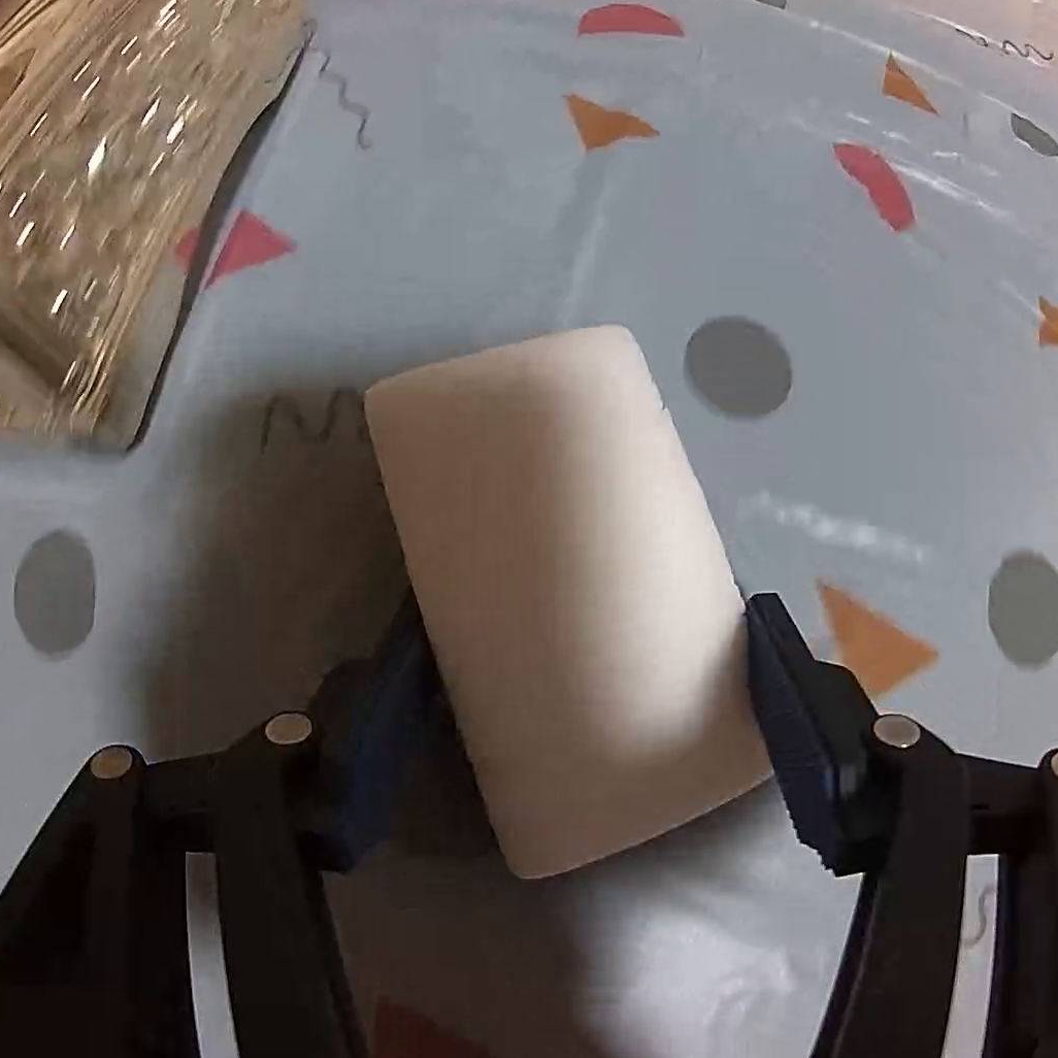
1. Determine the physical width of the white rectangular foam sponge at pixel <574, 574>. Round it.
0.06 metres
